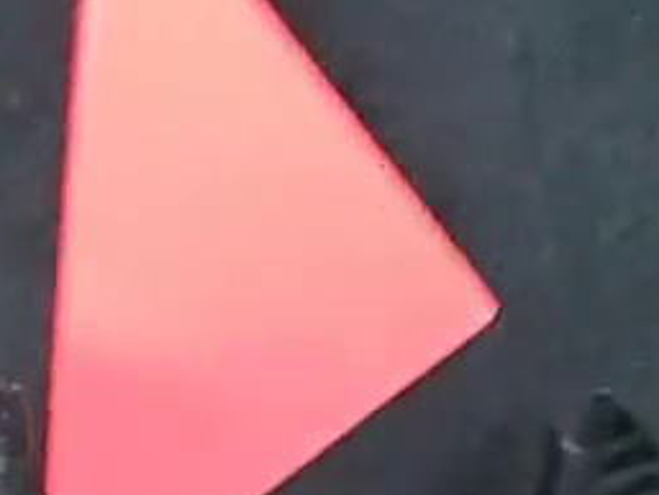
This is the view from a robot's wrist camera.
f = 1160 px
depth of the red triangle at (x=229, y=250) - 5.1 in
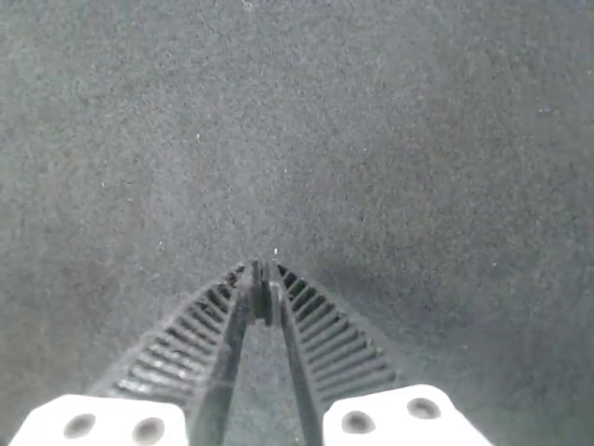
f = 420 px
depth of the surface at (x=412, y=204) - 5.4 in
